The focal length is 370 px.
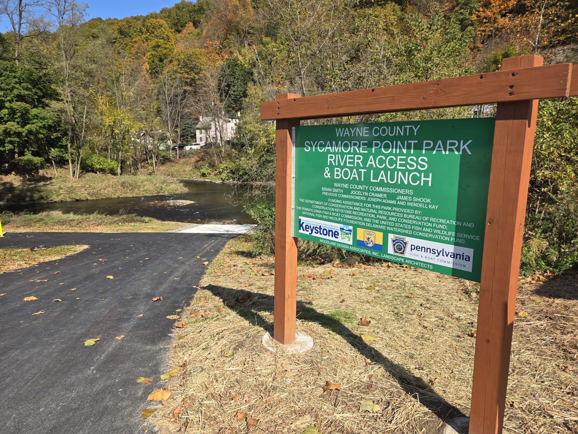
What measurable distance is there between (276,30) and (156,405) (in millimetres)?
12455

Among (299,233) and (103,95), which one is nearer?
(299,233)

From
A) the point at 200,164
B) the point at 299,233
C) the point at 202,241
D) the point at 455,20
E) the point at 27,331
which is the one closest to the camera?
the point at 299,233

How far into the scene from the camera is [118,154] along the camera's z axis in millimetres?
40125

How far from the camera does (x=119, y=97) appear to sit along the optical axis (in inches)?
1537

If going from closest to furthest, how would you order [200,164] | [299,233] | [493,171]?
1. [493,171]
2. [299,233]
3. [200,164]

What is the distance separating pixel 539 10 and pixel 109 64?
3906cm

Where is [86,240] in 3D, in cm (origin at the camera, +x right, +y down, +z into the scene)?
(-675, 77, 1222)

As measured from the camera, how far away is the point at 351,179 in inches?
122

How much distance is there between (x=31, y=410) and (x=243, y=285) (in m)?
3.55

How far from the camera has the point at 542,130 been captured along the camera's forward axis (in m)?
7.32

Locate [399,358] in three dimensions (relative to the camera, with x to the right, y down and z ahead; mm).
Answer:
(1062, 1360, 3545)

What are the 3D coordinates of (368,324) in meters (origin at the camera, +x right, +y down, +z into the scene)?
(0.92, 1.25, 4.27)

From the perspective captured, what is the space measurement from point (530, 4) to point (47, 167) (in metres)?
43.3

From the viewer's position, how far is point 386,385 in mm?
3102

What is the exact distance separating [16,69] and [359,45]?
33110mm

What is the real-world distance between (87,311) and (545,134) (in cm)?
847

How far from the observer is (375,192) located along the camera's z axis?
2904 mm

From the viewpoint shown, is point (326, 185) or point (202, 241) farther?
point (202, 241)

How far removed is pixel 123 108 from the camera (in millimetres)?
37812

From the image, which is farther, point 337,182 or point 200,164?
point 200,164

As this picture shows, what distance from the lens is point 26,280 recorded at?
691 cm

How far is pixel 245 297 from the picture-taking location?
544cm
